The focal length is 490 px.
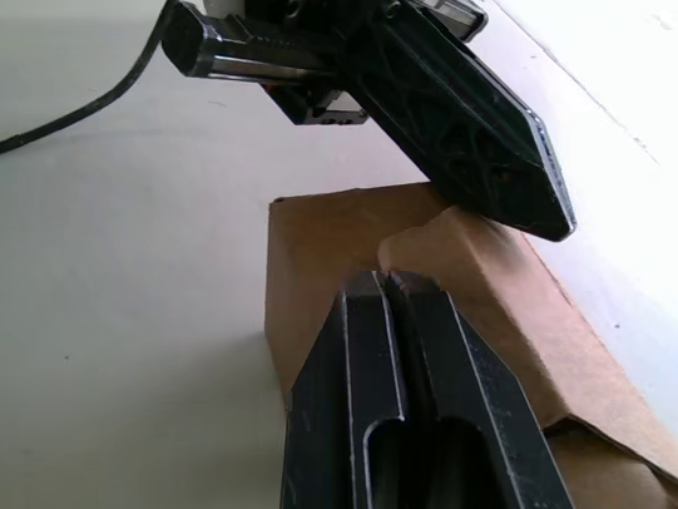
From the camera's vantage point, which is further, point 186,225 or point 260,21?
point 186,225

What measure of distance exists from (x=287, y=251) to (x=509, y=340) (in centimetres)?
5.7

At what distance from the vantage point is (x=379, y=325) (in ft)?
0.25

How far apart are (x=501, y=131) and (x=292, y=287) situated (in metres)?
0.06

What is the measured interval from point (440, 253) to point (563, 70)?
27.2 centimetres

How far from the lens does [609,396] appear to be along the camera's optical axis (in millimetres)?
92

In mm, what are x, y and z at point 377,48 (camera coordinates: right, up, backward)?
(10, 51, -122)

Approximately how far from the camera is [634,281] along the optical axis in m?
0.21

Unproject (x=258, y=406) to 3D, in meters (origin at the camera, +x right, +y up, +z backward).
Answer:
(-0.025, -0.047, -0.151)

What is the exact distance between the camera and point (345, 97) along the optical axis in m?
0.14

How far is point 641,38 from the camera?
36.5 centimetres

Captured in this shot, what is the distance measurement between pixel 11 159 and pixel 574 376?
0.741ft

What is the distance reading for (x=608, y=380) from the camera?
0.10m

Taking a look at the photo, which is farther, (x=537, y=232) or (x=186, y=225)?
(x=186, y=225)

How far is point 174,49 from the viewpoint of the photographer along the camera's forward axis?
10.4cm

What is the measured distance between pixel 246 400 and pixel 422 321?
0.304 ft

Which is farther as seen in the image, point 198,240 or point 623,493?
point 198,240

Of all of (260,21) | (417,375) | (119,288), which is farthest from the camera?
(119,288)

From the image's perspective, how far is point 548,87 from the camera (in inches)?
12.07

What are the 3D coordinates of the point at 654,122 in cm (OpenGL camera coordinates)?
(19.3, 8.1, -29.7)

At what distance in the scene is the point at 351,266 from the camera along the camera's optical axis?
4.55 inches

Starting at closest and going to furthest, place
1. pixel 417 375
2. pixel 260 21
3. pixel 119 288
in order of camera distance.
pixel 417 375 → pixel 260 21 → pixel 119 288

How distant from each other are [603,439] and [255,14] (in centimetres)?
12.7
